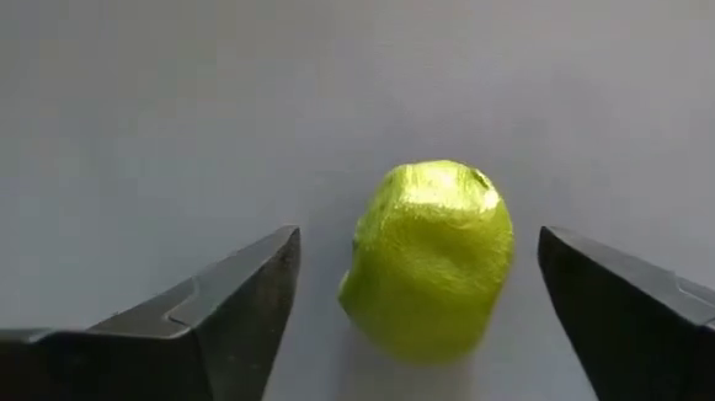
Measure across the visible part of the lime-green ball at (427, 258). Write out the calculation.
True size ≈ 5.4 cm
Endpoints: (391, 353), (464, 165)
Apparent size = √((464 - 391)² + (353 - 165)²) = 202 px
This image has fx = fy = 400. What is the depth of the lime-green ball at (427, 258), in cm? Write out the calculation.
Depth = focal length × true size / apparent size = 400 × 5.4 / 202 = 10.7 cm
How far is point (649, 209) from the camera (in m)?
0.148
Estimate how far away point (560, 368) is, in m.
0.134
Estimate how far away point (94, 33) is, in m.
0.144
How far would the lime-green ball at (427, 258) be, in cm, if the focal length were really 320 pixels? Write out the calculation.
Depth = focal length × true size / apparent size = 320 × 5.4 / 202 = 8.6 cm
